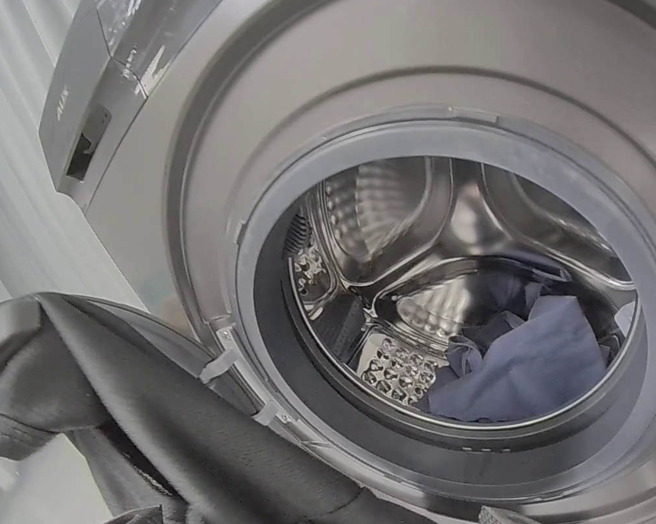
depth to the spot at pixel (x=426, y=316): 56 cm
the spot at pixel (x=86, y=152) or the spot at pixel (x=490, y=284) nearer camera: The spot at pixel (x=86, y=152)
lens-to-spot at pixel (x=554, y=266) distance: 42 cm
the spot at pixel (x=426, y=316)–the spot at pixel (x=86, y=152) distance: 52 cm
